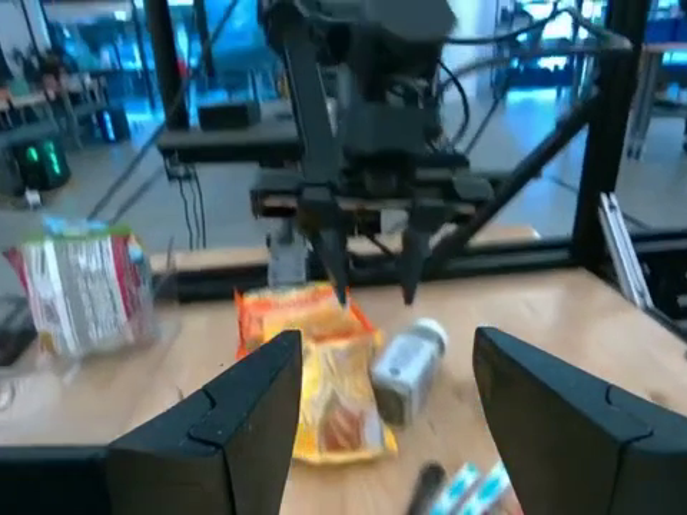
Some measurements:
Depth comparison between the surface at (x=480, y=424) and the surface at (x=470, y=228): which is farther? The surface at (x=470, y=228).
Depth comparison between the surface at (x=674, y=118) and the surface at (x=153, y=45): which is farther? The surface at (x=674, y=118).
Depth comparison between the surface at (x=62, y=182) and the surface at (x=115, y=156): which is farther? The surface at (x=115, y=156).
